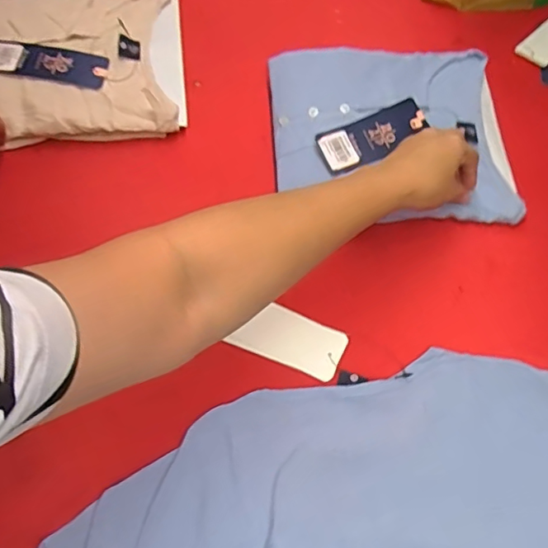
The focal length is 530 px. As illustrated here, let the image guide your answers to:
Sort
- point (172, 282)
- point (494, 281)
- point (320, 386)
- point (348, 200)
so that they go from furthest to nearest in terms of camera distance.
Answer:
point (494, 281)
point (320, 386)
point (348, 200)
point (172, 282)

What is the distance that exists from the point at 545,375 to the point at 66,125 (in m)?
0.518

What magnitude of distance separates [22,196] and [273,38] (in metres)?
0.352

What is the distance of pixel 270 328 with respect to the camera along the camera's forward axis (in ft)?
1.523

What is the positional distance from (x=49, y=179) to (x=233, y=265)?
0.365 meters

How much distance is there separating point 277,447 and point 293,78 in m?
0.382

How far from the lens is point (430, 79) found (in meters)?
0.581

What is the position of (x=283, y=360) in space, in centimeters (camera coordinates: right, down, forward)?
(1.2, 7.5, 45.8)

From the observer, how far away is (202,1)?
2.260ft

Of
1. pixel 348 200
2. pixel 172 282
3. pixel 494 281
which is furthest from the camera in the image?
pixel 494 281

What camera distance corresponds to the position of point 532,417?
422 millimetres

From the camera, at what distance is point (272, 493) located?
1.345 feet

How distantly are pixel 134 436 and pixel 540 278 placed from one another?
0.407 meters

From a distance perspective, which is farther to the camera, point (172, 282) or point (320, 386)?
point (320, 386)

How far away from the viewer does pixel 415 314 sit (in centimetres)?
49.0

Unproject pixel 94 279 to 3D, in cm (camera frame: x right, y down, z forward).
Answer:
(-9.0, 0.4, 28.8)

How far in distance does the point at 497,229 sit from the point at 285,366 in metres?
0.265

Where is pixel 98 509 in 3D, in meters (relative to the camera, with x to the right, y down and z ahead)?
(-0.127, 0.177, 0.410)

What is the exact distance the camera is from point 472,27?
2.286ft

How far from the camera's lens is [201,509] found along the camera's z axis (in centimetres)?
40.8

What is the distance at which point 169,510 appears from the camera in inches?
16.08

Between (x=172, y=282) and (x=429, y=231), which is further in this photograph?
(x=429, y=231)

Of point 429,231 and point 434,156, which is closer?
point 434,156
